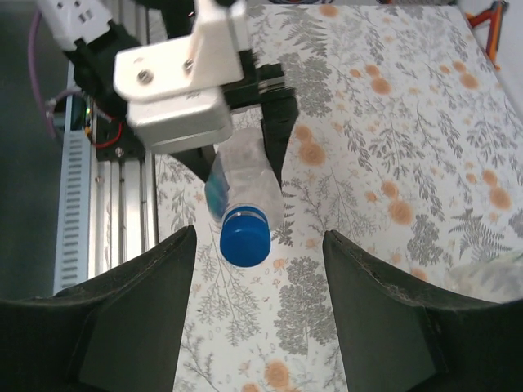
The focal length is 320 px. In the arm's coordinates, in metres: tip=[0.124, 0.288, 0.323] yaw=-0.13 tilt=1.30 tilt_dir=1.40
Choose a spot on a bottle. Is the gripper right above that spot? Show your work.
Bottle: pixel (243, 198)
Where the gripper would land: (249, 258)
Offset right in the picture ≈ -0.003 m
Offset up in the picture ≈ 0.042 m
Picture right, in the arm's axes = (cos(yaw), sin(yaw)) = (cos(-0.13), sin(-0.13)) = (0.992, -0.130)
Picture up, in the arm's axes = (-sin(yaw), cos(yaw)) = (0.130, 0.992)
Move = offset right × picture right + offset up × picture up = -0.003 × (0.992, -0.130) + 0.042 × (0.130, 0.992) = (0.002, 0.042) m
New position = tip + move = (0.124, 0.288) + (0.002, 0.042) = (0.126, 0.330) m
Distance to move = √(0.002² + 0.042²) = 0.042 m
Lined up (within 0.02 m)? 0.042 ≥ 0.02, so no
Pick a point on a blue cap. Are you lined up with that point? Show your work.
Blue cap: pixel (246, 234)
Where the gripper would land: (249, 258)
Offset right in the picture ≈ -0.003 m
Offset up in the picture ≈ 0.012 m
Picture right, in the arm's axes = (cos(yaw), sin(yaw)) = (cos(-0.13), sin(-0.13)) = (0.992, -0.130)
Picture up, in the arm's axes = (-sin(yaw), cos(yaw)) = (0.130, 0.992)
Move = offset right × picture right + offset up × picture up = -0.003 × (0.992, -0.130) + 0.012 × (0.130, 0.992) = (-0.001, 0.012) m
New position = tip + move = (0.124, 0.288) + (-0.001, 0.012) = (0.123, 0.300) m
Distance to move = √((-0.001)² + 0.012²) = 0.012 m
Lined up (within 0.02 m)? 0.012 < 0.02, so yes
